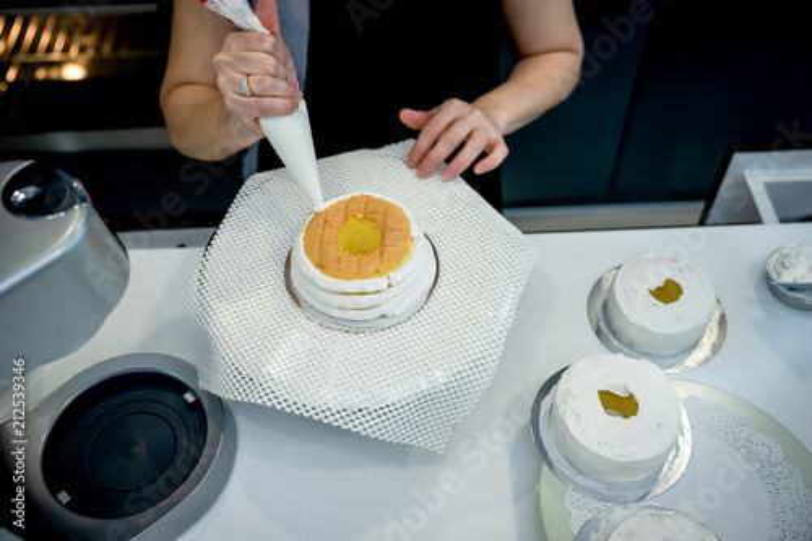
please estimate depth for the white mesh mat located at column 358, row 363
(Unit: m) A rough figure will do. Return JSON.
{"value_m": 0.79}
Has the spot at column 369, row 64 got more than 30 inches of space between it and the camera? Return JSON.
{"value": true}
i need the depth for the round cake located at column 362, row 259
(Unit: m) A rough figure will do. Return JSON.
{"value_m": 0.82}
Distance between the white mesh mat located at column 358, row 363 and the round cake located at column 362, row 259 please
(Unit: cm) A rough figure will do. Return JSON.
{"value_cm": 10}
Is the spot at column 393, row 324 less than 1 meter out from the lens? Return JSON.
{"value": true}
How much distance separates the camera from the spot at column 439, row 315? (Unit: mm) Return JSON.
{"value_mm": 816}
